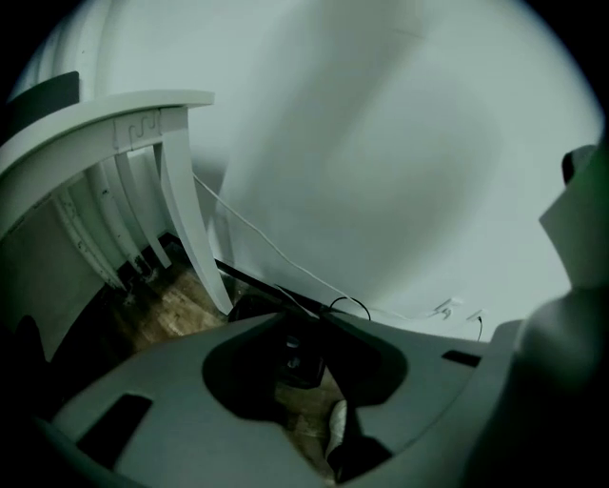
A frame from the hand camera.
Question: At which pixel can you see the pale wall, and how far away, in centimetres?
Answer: 400,143, 21 cm

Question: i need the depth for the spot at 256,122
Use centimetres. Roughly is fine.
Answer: 26

